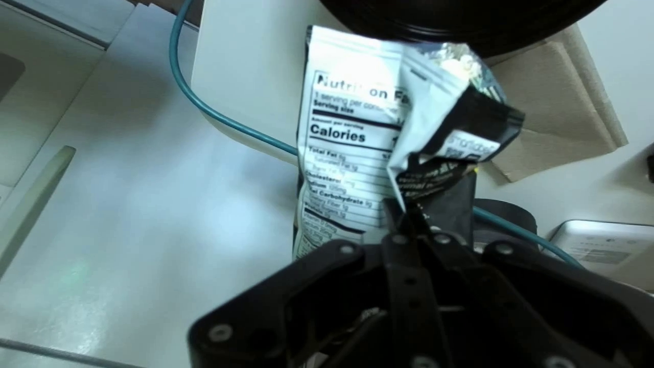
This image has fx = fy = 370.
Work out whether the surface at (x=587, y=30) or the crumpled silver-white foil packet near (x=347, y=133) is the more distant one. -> surface at (x=587, y=30)
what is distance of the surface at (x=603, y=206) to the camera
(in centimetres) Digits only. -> 45.4
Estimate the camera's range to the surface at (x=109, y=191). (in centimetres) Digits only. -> 92.1
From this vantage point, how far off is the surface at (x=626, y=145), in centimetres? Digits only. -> 35.7
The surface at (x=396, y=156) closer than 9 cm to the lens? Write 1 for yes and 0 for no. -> 0
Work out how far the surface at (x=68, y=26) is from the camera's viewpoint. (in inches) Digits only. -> 41.9
